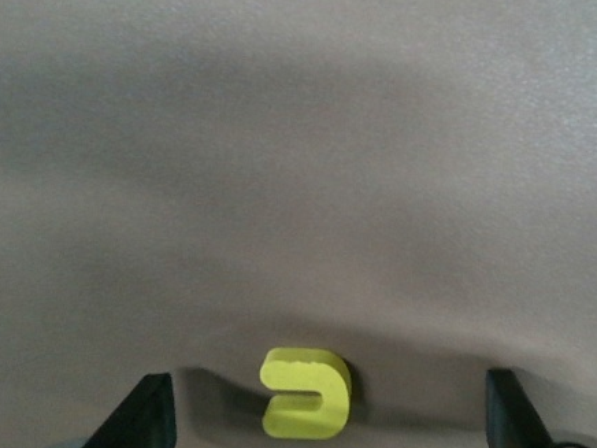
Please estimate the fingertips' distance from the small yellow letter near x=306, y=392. I'd put it at 1.9 centimeters.
